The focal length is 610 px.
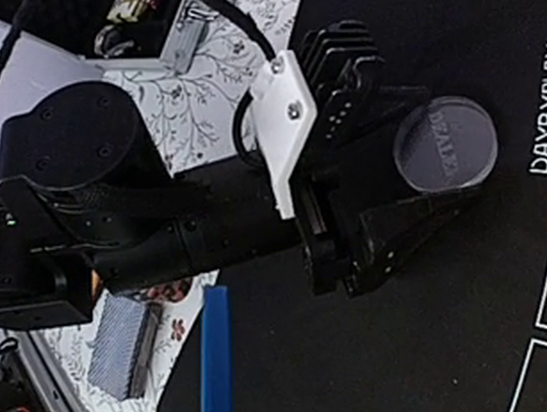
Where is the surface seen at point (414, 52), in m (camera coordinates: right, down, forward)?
(0.092, -0.097, 0.377)

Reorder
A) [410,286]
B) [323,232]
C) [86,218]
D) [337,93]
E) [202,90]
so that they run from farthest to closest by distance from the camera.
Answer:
[202,90] > [410,286] > [323,232] > [86,218] > [337,93]

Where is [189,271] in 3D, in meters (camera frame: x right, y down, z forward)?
(-0.043, 0.035, 0.314)

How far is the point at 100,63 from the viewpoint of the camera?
2.245ft

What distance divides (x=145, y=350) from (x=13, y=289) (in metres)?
0.212

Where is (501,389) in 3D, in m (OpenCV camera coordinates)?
(0.115, 0.092, 0.282)

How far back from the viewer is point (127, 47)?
664 mm

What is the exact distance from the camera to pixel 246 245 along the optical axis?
0.308 metres

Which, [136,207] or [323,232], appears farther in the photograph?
[323,232]

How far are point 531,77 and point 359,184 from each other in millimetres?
129

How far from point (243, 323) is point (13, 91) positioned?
0.497 metres

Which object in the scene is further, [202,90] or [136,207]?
[202,90]

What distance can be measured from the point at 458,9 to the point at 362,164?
0.117 m

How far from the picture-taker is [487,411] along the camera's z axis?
283 millimetres

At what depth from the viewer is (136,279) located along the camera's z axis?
12.20 inches

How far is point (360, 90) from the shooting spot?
0.231m

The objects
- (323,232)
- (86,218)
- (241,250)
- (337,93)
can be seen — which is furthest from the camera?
(241,250)

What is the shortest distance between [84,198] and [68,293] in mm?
85

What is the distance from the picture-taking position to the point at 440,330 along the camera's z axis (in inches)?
12.48

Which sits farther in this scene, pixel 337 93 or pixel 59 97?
pixel 59 97

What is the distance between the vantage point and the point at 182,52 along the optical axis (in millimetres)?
575

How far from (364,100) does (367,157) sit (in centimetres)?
15.0

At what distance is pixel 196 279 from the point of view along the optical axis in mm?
481
